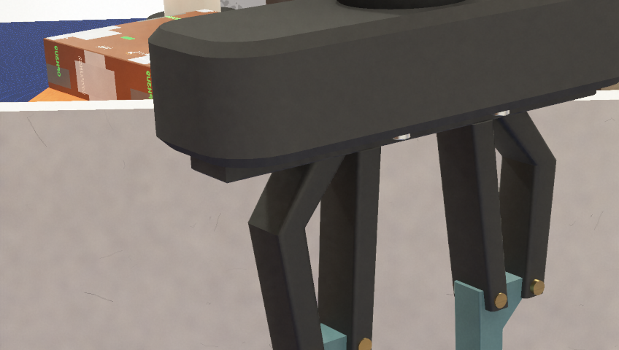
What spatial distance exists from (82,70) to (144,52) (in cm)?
8.1

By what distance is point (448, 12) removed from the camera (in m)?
0.343

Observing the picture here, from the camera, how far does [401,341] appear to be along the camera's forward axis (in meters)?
0.745

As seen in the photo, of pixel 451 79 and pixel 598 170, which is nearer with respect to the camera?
pixel 451 79

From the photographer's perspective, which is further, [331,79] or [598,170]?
[598,170]

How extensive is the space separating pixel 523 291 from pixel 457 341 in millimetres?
25

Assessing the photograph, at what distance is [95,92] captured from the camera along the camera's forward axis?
1.305 m

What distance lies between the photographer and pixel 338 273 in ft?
1.205

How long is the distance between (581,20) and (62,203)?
441mm

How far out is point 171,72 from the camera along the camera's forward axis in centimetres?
32.8

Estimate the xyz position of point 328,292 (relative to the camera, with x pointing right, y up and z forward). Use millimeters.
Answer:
(5, -32, 372)

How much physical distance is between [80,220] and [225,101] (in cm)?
45.3

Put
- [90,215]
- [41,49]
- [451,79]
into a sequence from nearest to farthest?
1. [451,79]
2. [90,215]
3. [41,49]

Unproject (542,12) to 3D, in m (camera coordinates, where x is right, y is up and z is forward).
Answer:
(0.061, 0.043, 0.359)

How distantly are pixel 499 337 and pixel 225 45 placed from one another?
13.9cm

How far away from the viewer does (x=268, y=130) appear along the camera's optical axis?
0.318 meters

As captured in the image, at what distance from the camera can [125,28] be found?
4.575ft

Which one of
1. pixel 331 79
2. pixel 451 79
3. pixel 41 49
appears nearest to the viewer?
pixel 331 79

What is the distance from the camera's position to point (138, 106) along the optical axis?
735 millimetres

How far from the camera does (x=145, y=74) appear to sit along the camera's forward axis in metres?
1.218

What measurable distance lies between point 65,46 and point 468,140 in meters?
1.004

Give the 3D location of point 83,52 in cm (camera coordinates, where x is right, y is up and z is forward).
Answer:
(-21.6, 11.7, 130.6)
